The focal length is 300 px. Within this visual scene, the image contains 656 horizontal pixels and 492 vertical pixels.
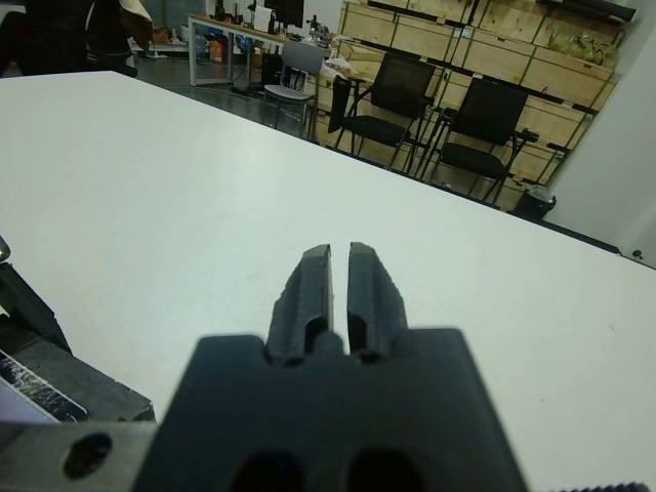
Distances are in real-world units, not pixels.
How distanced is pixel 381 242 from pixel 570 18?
2536mm

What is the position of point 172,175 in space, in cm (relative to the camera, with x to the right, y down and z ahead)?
(-20.0, -10.6, 36.7)

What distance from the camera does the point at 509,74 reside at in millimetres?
2045

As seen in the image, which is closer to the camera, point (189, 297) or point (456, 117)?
point (189, 297)

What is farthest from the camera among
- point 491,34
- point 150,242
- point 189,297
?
point 491,34

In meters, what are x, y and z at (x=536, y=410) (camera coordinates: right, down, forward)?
(0.144, 0.107, 0.219)

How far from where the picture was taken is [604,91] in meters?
1.879

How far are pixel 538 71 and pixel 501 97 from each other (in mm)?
303

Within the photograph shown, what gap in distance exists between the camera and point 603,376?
0.261m

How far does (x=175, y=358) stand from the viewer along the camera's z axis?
0.628ft

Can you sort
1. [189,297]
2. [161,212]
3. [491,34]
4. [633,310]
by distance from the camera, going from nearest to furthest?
[189,297] → [161,212] → [633,310] → [491,34]

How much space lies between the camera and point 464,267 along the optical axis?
34.7cm

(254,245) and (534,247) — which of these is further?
(534,247)

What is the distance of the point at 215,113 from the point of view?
584mm

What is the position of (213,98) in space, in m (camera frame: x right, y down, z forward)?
(-1.119, -1.474, 2.723)

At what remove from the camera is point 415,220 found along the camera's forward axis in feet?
1.350

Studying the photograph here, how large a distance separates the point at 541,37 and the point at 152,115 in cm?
247.2

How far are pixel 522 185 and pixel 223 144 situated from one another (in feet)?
7.819

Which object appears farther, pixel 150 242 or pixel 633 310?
pixel 633 310

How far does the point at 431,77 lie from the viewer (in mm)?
2081

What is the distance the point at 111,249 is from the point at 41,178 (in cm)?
15.1

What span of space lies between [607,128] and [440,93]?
109.2 cm

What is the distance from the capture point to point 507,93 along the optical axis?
197.9 cm
